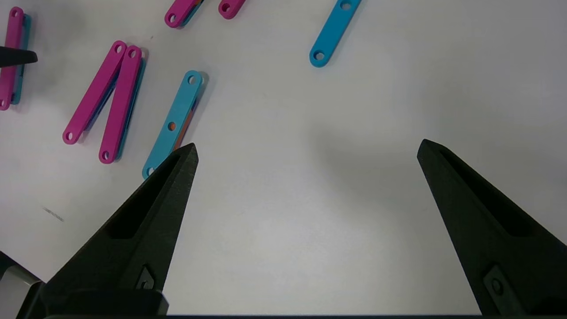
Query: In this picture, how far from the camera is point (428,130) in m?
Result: 0.236
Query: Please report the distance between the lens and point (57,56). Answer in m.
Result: 0.349
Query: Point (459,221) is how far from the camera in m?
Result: 0.093
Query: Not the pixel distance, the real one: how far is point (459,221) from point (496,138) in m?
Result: 0.174
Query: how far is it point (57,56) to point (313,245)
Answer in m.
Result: 0.377
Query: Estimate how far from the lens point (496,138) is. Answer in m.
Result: 0.223
